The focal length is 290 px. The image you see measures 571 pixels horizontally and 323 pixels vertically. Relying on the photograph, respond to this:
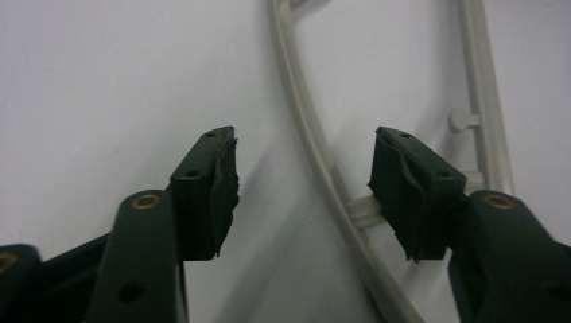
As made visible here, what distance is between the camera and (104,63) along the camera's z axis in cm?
13.1

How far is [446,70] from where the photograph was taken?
13.9 centimetres

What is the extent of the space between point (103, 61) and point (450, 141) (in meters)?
0.160

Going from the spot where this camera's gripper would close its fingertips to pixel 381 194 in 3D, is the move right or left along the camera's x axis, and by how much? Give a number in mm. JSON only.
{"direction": "right", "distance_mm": 27}

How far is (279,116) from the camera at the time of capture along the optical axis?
128 mm

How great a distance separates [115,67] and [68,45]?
26 mm

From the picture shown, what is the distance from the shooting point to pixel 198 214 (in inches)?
2.99

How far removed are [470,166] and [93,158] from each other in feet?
0.514

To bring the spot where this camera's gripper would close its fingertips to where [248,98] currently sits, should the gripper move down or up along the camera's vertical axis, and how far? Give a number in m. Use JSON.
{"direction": "up", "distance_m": 0.023}

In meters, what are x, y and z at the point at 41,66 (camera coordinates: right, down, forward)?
(-0.109, -0.042, 0.129)

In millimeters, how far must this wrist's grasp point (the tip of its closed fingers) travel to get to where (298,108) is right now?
29

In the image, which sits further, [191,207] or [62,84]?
[62,84]

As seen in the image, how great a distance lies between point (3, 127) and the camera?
0.120 metres

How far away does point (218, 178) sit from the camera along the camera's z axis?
8.2 cm

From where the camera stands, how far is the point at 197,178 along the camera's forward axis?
74 millimetres

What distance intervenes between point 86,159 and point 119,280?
86 mm

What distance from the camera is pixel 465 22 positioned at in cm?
14.6

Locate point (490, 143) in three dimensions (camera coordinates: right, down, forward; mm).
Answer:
(89, -8, 125)

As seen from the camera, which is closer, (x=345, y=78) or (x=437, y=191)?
(x=437, y=191)

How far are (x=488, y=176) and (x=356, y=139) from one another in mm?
53

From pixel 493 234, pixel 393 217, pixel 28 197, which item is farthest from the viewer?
pixel 28 197

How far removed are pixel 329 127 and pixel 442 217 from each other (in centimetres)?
6.4

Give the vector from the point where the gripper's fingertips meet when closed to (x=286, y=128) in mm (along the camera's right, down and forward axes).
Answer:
(-4, -10, 19)

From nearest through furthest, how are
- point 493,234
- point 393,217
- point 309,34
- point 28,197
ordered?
point 493,234, point 393,217, point 28,197, point 309,34

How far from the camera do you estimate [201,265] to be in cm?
10.9

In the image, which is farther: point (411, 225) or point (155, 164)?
point (155, 164)

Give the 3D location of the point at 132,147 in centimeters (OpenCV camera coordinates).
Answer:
(-6.3, -0.6, 12.0)
